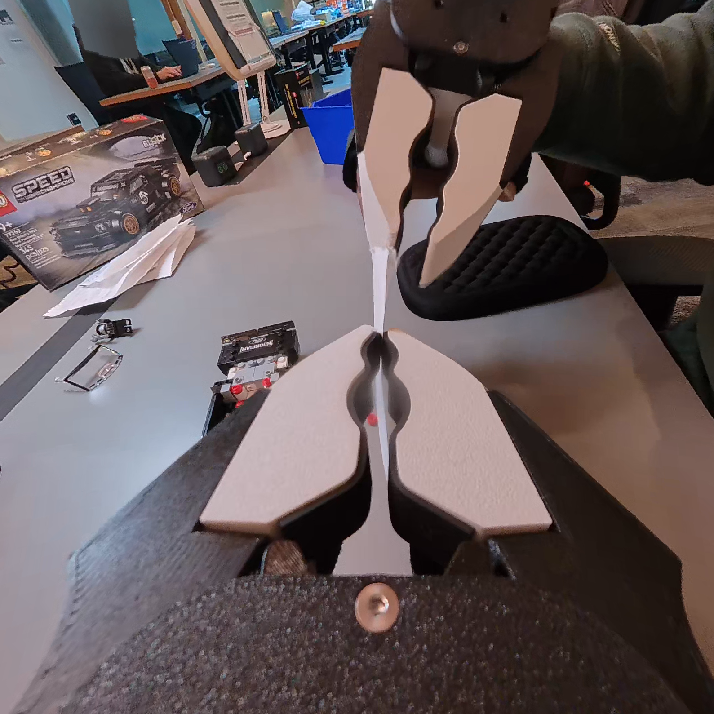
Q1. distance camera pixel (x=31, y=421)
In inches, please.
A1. It's about 13.8 inches away.

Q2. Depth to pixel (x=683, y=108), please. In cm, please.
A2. It's about 25.9 centimetres away.

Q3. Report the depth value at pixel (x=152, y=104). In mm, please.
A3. I'd say 2937 millimetres.

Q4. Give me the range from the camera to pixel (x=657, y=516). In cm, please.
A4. It's 17.1 centimetres away.

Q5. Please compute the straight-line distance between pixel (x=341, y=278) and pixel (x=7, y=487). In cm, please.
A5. roughly 32.8 centimetres

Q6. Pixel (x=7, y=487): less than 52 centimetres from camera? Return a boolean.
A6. True

